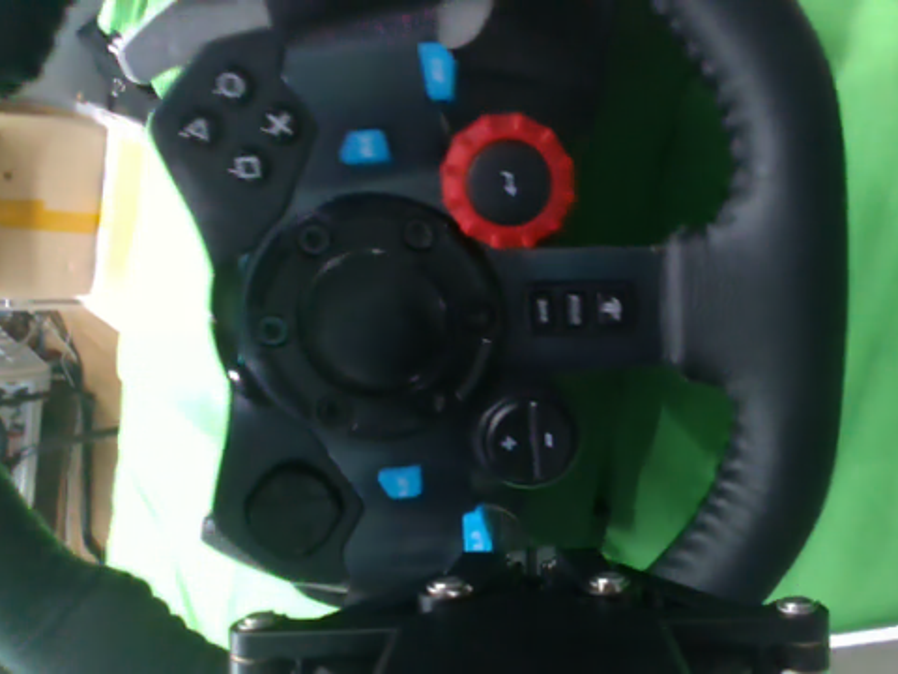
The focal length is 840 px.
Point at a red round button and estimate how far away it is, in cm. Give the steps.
Position in the image: (496, 131)
Endpoints: (504, 116), (512, 246)
Size in the image = √((512 - 504)² + (246 - 116)²) = 130 px
True size ≈ 3.4 cm
Distance from the camera = focal length · true size / size in the image = 840 · 3.4 / 130 = 22.0 cm
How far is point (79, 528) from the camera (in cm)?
275.1
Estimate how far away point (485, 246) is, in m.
0.228
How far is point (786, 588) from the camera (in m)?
0.335
